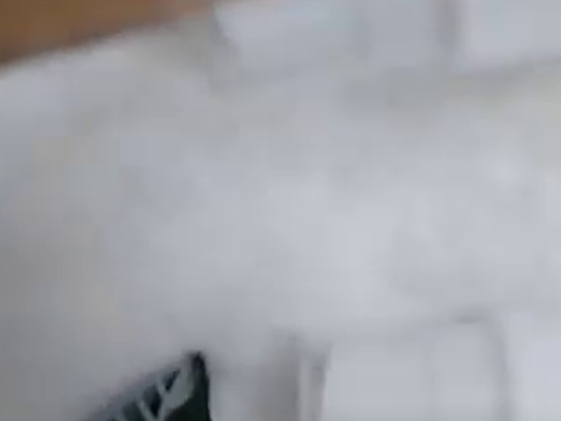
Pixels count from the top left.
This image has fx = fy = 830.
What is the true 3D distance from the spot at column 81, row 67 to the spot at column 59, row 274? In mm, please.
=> 31 millimeters.
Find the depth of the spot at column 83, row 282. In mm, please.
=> 120 millimeters.
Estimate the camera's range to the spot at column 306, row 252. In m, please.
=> 0.118 meters.
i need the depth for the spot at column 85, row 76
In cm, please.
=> 10.9 centimeters.
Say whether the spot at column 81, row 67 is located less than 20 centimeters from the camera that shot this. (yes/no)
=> Yes.
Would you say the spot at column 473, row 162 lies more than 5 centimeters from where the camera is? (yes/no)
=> Yes.
